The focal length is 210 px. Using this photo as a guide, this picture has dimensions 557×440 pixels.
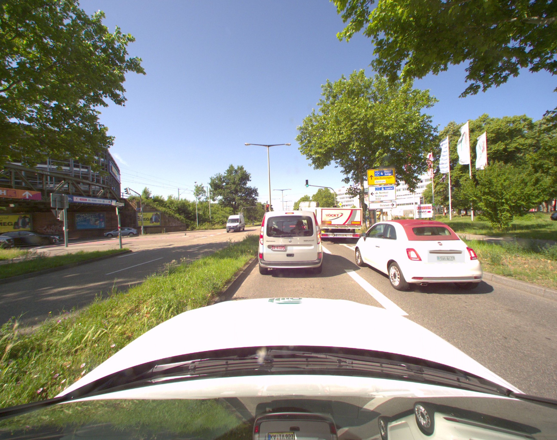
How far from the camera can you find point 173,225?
4139cm

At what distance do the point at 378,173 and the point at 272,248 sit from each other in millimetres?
12888

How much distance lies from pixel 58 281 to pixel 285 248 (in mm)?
7174

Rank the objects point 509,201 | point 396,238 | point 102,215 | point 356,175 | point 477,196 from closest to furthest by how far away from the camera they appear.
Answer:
1. point 396,238
2. point 509,201
3. point 477,196
4. point 356,175
5. point 102,215

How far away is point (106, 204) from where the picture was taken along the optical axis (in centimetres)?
3408

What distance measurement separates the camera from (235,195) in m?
72.7

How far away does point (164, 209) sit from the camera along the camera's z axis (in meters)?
41.3

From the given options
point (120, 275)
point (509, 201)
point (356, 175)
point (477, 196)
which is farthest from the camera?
point (356, 175)

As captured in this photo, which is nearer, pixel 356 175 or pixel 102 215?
pixel 356 175

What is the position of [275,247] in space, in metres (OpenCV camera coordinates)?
(-0.19, 0.74, 5.52)

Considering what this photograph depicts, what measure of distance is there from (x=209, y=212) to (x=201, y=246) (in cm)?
4628

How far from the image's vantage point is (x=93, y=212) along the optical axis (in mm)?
35054

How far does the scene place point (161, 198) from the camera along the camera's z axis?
46047 mm

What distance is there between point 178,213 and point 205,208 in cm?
1851

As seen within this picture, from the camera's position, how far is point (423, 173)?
14112 millimetres

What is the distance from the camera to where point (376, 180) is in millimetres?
15363

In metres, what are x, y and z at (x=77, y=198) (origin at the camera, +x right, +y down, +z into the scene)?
(-28.94, -2.82, 29.46)

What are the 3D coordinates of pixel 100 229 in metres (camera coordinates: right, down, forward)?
(-31.05, 1.90, 35.49)

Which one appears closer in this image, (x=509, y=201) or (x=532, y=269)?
(x=532, y=269)

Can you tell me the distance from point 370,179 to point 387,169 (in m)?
1.40

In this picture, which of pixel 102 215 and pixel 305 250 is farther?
pixel 102 215

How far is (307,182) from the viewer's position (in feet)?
78.6

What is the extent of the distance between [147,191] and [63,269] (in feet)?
128
